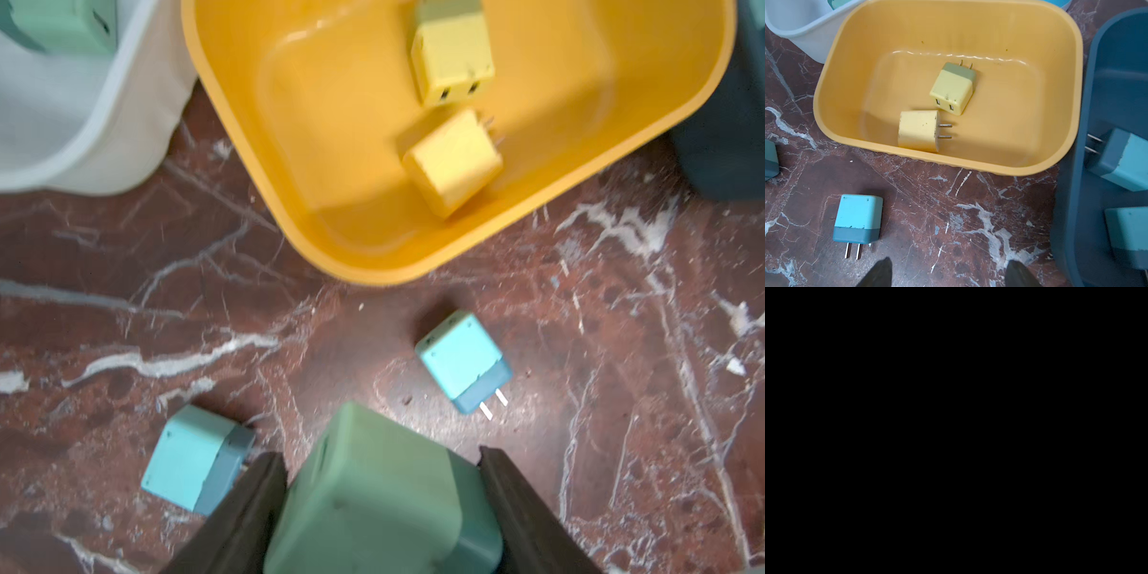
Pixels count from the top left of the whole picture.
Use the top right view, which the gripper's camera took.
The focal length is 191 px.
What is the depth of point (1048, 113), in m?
0.204
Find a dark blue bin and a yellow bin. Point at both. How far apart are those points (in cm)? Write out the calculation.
Dark blue bin: pixel (1073, 194), depth ≈ 13.8 cm
Yellow bin: pixel (823, 106), depth ≈ 19.4 cm
Offset in the image plane ≈ 22.9 cm
Depth offset = 19.4 - 13.8 = 5.6 cm
Distance = √(offset in the image plane² + depth offset²) = √(22.9² + 5.6²) = 23.6 cm
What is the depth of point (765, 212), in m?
0.242
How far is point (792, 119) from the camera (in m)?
0.270
